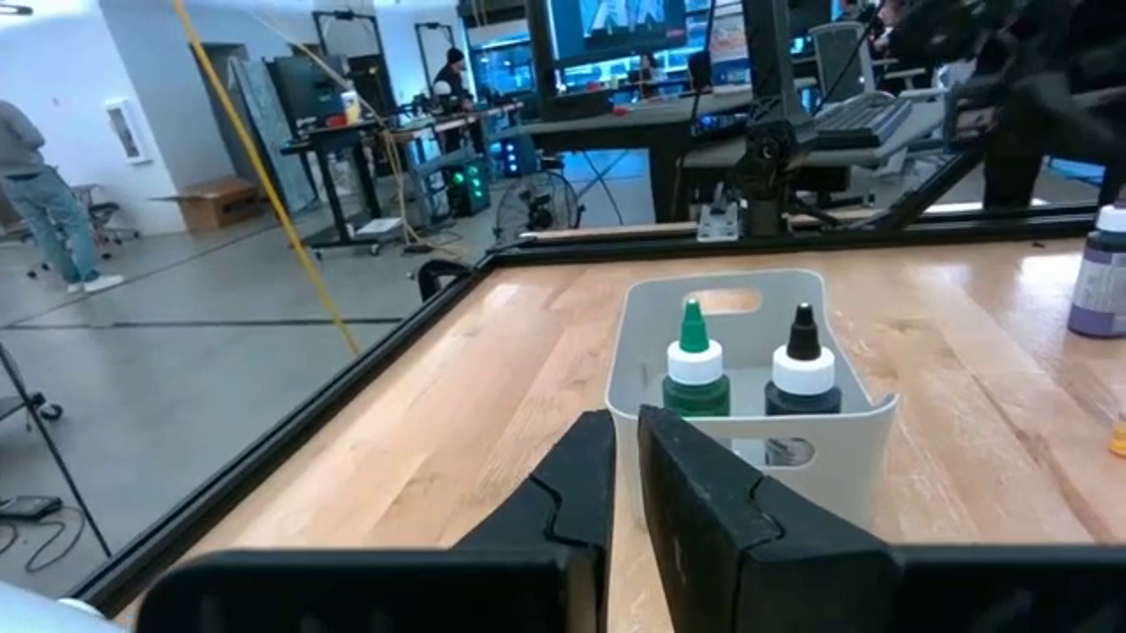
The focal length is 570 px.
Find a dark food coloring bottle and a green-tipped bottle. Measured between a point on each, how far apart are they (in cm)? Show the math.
Dark food coloring bottle: at (1096, 319), depth ≈ 41.9 cm
Green-tipped bottle: at (697, 385), depth ≈ 28.6 cm
Gap across the image ≈ 33.0 cm
Depth gap = 41.9 - 28.6 = 13.3 cm
Total distance = √(gap across the image² + depth gap²) = √(33.0² + 13.3²) = 35.6 cm
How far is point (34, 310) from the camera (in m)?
4.365
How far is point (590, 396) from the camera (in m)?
0.459
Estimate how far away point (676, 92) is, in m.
1.385
